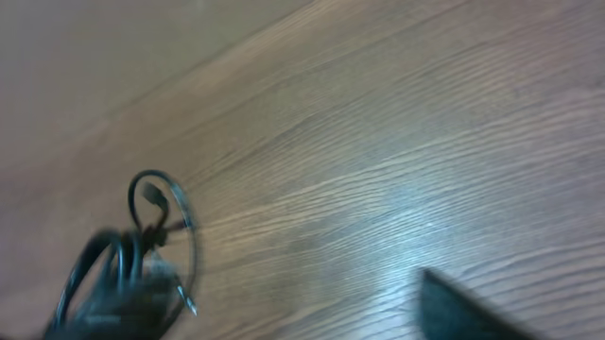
How far from the camera would you say the spot at <451, 187> is, in inches? No need to be exact.
15in
How far from the camera would you say the spot at <407, 144> is, in inches? No need to be exact.
17in
How far from the camera would you say the spot at <368, 195> is, in inches? No need to be exact.
17in
How far from the camera would you say the spot at <76, 49> is, in inches? No need to be exact.
24in
How far from the camera would you say the spot at <254, 212> is, in inches? No need to be exact.
19in
